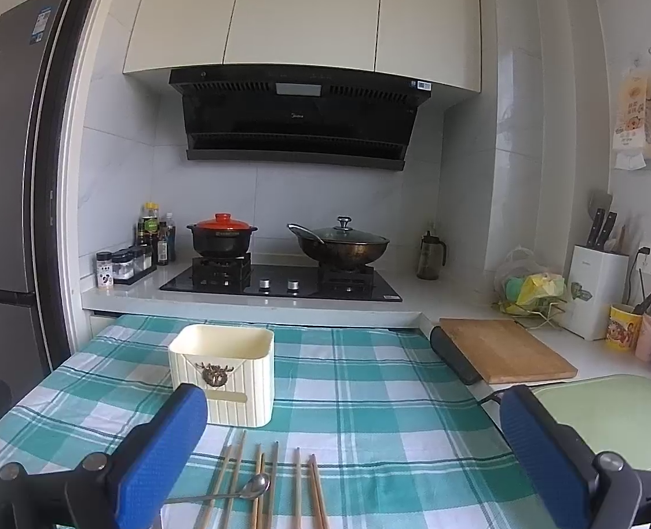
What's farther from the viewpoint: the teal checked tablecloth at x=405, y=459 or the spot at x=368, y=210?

spot at x=368, y=210

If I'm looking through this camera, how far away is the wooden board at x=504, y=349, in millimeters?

666

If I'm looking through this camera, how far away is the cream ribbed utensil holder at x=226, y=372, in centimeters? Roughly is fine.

49

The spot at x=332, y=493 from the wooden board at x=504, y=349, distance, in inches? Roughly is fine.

19

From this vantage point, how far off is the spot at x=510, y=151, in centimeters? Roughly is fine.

98

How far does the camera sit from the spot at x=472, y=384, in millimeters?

609

